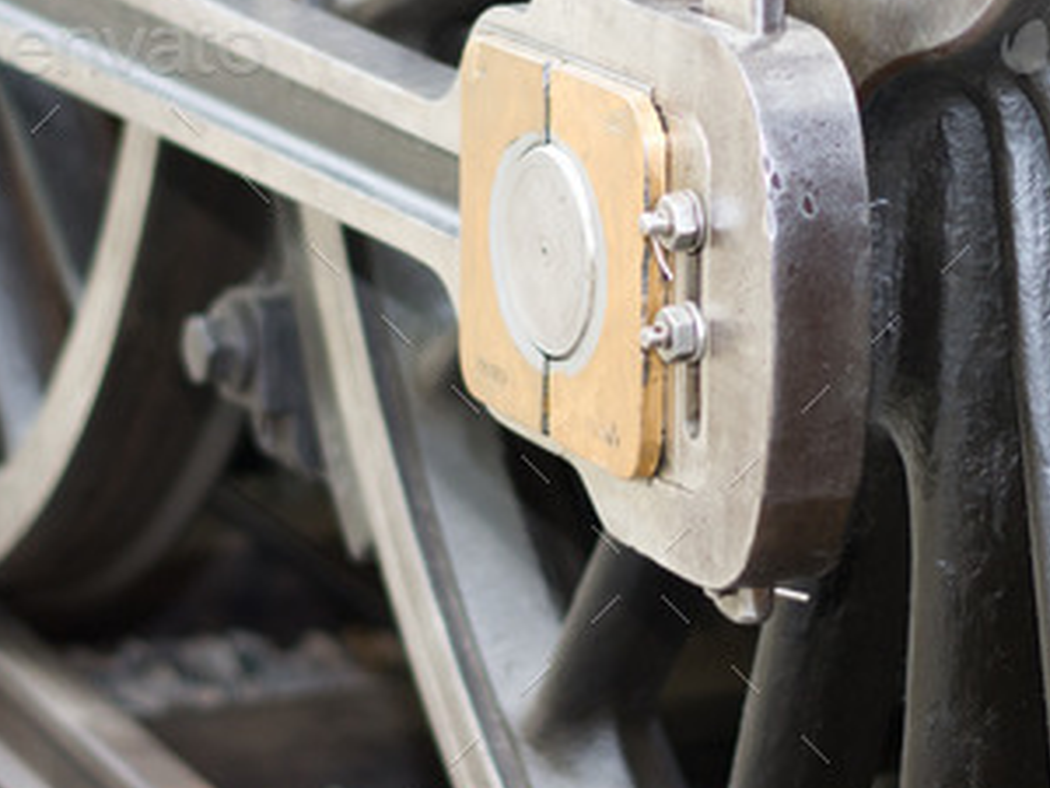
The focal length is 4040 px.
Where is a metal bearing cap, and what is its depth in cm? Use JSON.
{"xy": [670, 229], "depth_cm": 222.3}
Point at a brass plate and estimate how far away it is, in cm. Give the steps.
Location: (635, 274)
Opposite edges: (533, 50), (596, 464)
Apparent size = √((596 - 533)² + (464 - 50)²) = 419 px
True size ≈ 24.0 cm
Depth = focal length × true size / apparent size = 4040 × 24.0 / 419 = 231.4 cm
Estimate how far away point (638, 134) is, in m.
2.244
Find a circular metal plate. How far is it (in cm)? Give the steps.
Location: (547, 250)
Opposite edges: (540, 145), (551, 355)
Apparent size = √((551 - 540)² + (355 - 145)²) = 210 px
True size ≈ 12.3 cm
Depth = focal length × true size / apparent size = 4040 × 12.3 / 210 = 236.6 cm
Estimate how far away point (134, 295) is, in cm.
338.7
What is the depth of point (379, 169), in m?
2.694
